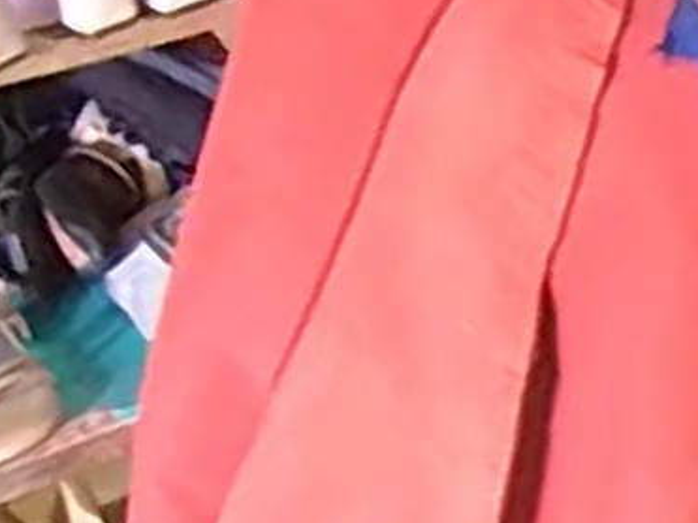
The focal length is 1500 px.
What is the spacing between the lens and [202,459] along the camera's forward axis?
1086mm

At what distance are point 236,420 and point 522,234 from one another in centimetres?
28.5

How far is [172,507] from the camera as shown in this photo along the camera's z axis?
113.3cm

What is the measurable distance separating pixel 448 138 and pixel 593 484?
9.03 inches

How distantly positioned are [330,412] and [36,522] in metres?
0.619

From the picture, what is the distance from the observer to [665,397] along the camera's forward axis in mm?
881

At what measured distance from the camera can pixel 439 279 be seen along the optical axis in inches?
34.47

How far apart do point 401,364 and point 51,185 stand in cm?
42.2

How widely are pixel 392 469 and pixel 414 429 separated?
35 mm

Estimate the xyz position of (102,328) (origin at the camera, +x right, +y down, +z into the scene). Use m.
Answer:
(-0.190, 0.051, 1.177)

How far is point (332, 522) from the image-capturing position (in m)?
0.994

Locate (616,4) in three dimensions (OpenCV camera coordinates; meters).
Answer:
(0.149, -0.143, 0.827)

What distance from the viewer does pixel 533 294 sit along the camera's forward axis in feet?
2.836

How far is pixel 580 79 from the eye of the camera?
839 mm

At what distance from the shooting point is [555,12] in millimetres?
830

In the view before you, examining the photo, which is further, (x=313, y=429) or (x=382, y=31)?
(x=313, y=429)

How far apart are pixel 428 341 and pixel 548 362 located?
0.074 metres

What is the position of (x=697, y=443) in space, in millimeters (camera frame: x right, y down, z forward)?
(205, 107, 887)

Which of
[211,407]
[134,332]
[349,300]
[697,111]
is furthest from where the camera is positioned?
[134,332]

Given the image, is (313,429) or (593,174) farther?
(313,429)

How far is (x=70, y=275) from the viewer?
3.816ft

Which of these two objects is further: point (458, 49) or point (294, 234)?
point (294, 234)

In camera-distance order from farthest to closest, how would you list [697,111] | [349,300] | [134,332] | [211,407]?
[134,332] → [211,407] → [349,300] → [697,111]
